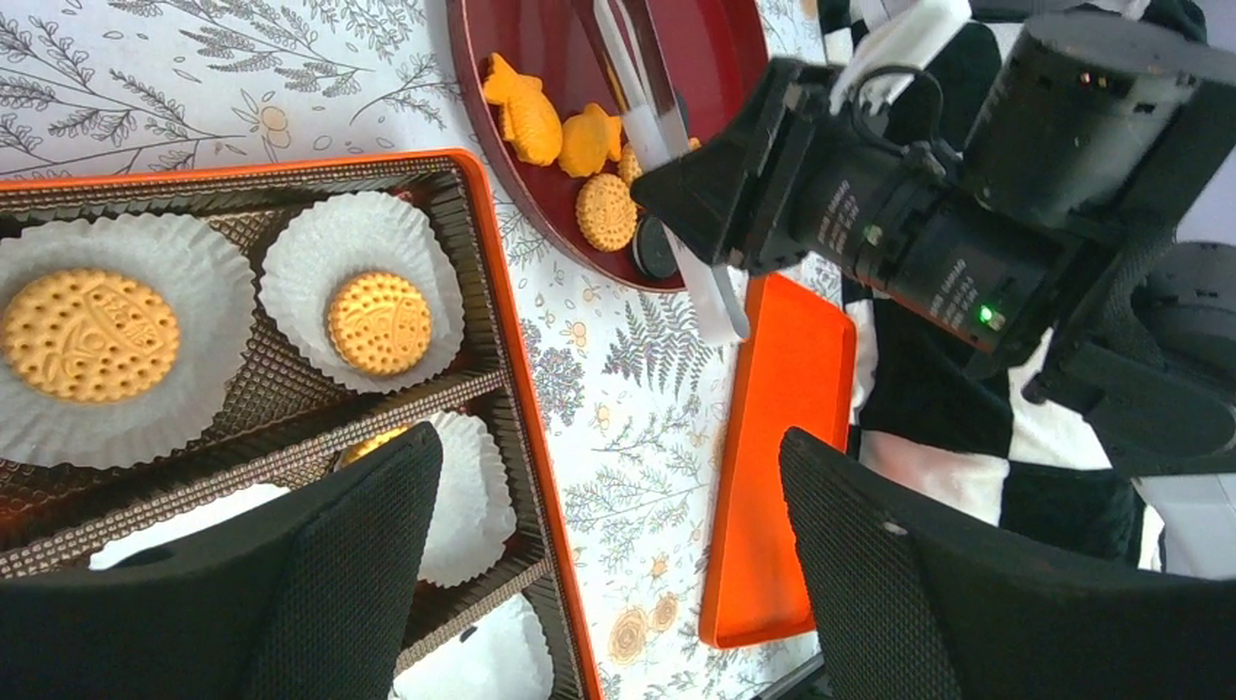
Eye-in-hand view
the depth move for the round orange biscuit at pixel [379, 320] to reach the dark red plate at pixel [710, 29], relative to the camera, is farther
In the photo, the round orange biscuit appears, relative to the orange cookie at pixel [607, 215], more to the left.
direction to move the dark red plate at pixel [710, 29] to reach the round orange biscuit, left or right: left
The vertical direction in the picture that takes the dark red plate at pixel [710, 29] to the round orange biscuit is down.
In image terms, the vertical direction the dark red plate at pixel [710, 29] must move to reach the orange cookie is down.
